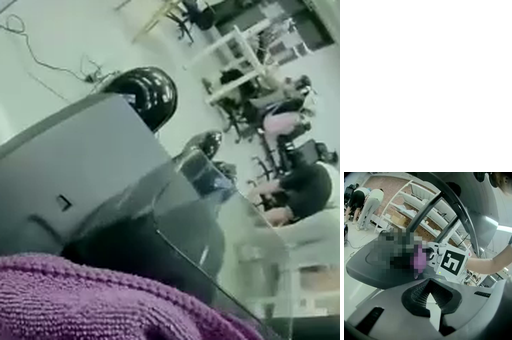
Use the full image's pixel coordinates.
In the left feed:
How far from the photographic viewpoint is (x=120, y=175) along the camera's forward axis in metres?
0.186

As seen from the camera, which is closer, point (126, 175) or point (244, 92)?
point (126, 175)

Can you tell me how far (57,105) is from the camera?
0.986 meters

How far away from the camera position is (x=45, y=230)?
0.377ft

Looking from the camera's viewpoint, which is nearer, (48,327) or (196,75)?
(48,327)

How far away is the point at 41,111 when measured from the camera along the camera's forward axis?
900mm

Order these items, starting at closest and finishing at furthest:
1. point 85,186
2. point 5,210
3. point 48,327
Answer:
point 48,327 < point 5,210 < point 85,186

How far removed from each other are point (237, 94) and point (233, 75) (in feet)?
0.903

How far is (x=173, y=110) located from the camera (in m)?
1.047

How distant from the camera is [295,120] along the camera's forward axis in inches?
103.47

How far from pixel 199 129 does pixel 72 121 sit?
2179mm

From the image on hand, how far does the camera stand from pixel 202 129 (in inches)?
93.16

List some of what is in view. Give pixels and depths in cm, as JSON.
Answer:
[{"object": "purple cloth", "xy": [91, 336], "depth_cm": 5.0}]

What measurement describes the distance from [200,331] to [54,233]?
0.102 metres

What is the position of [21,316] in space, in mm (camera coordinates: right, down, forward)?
(-50, 45, 49)

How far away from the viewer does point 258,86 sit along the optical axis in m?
2.767

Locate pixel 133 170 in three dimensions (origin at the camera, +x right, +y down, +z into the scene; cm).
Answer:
(-3.4, -0.1, 20.3)

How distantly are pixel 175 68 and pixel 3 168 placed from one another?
2.686m
